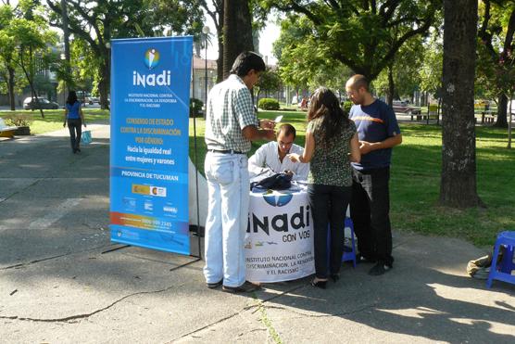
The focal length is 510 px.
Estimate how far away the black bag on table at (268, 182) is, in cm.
484.8
